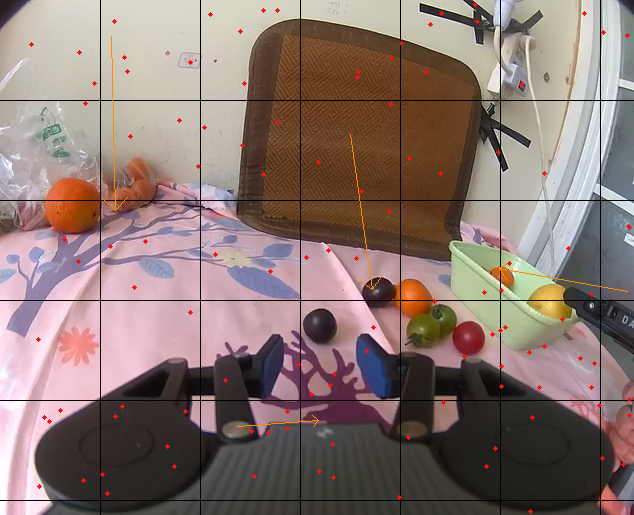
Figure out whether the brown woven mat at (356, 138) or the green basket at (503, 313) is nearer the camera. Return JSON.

{"answer": "green basket"}

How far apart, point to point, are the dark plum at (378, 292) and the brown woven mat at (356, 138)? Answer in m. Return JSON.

{"answer_m": 0.263}

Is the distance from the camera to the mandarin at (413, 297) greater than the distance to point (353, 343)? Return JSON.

{"answer": true}

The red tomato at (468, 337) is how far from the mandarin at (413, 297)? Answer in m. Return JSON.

{"answer_m": 0.061}

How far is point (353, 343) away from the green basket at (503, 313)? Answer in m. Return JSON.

{"answer_m": 0.165}

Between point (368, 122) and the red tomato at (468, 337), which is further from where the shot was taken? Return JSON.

{"answer": "point (368, 122)"}

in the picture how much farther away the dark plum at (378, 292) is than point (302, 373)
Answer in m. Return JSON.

{"answer_m": 0.079}

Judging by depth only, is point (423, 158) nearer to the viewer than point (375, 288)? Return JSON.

{"answer": false}

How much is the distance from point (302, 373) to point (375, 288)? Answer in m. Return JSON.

{"answer_m": 0.112}

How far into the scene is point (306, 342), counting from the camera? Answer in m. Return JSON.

{"answer_m": 0.204}

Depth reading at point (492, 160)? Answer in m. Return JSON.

{"answer_m": 0.485}

